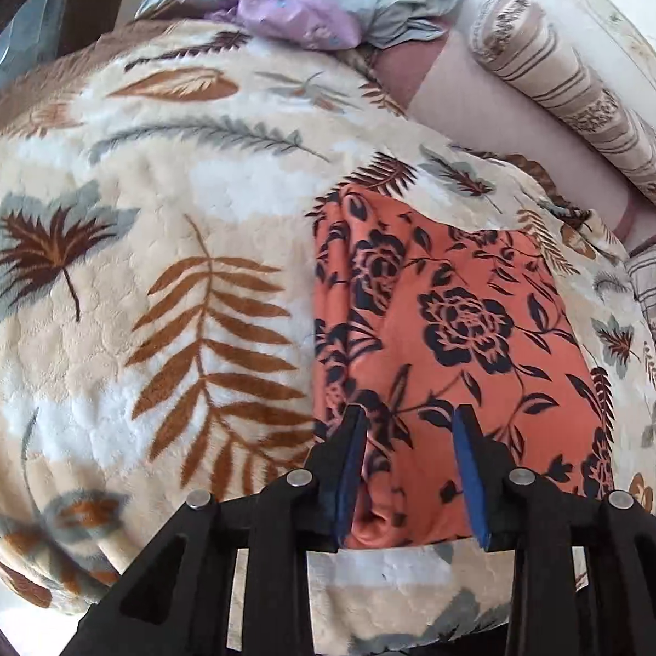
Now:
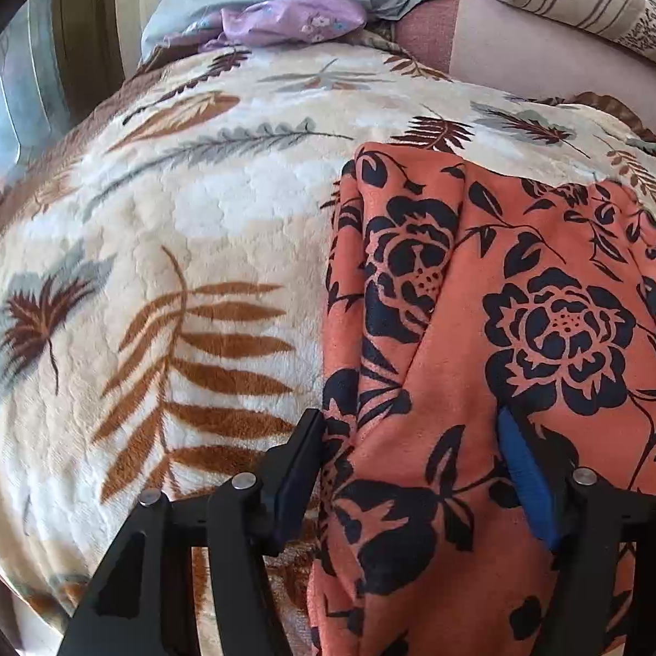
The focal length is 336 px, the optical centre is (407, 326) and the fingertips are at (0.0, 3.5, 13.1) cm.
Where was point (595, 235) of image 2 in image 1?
[495, 267]
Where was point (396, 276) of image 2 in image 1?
[372, 277]
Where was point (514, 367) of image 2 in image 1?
[441, 334]
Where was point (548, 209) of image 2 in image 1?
[462, 250]
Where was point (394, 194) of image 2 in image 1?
[372, 228]
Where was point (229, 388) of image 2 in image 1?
[248, 336]
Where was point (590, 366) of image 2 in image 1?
[487, 344]
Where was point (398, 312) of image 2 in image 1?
[372, 297]
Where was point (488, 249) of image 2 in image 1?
[421, 271]
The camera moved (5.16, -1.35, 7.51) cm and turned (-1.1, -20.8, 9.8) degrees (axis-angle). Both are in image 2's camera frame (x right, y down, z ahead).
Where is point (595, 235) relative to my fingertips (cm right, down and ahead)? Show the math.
In image 1: (495, 267)
Lens distortion: too large to triangulate
Depth ≈ 17.9 cm
Right of the camera ≈ 11.6 cm
Down from the camera ≈ -5.6 cm
From the fingertips = (right, down, depth) - fingertips = (11.6, -5.6, 17.9) - (0.0, 3.5, 13.1) = (11.6, -9.1, 4.8) cm
Between the fingers? no
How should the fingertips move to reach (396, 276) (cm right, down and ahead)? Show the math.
In image 1: (372, 277)
Lens distortion: small
With the camera's turn undone = (372, 277) rotated by (1.1, 20.8, -9.8) degrees = (487, 265)
Shift in x = 487 - 396 = 91 px
Pixels from centre = 487 - 407 = 80 px
Depth = (focal length × move right - pixels from centre × move ahead) / shift = (336 × 5.16 - 80 × 7.51) / 91 = (1733.76 - 600.8) / 91 = 1132.96 / 91 = 12.5 cm
Right of the camera = (x - centre x) × depth / focal length = (396 - 407) × 12.5 / 336 = -0.4 cm
Down from the camera = (y - centre y) × depth / focal length = (276 - 326) × 12.5 / 336 = -1.9 cm
From the fingertips = (right, down, depth) - fingertips = (-0.4, -1.9, 12.5) - (0.0, 3.5, 13.1) = (-0.4, -5.4, -0.6) cm
Between the fingers? no
